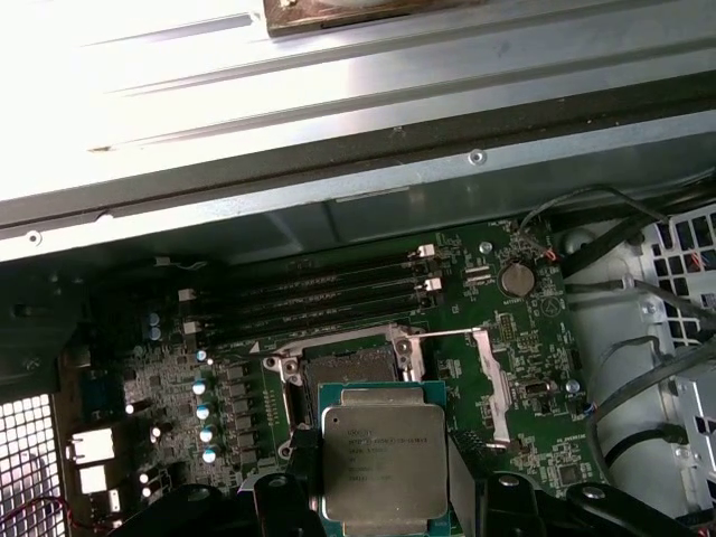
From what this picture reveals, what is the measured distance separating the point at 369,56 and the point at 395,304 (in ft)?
0.57

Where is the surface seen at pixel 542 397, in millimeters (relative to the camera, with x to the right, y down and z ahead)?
(113, 76, 271)

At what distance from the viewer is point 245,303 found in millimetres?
280

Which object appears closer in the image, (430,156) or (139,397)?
(430,156)

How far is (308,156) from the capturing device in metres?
0.13

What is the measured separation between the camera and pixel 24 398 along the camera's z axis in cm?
22.5

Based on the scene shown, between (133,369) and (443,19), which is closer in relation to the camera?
(133,369)

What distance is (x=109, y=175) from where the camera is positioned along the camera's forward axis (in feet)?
0.99

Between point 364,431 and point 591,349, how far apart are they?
0.20m

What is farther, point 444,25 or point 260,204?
point 444,25

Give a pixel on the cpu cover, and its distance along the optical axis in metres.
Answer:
(497, 386), 0.262 metres

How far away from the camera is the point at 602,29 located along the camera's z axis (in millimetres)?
303

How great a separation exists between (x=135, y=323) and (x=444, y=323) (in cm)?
19.6

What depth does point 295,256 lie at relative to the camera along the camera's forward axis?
0.28 m

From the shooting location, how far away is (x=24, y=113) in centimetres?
30.6

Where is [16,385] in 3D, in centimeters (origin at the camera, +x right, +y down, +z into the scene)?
(-17.3, 5.6, 22.2)

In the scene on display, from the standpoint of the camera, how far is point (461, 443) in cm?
14.9

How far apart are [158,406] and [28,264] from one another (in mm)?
120
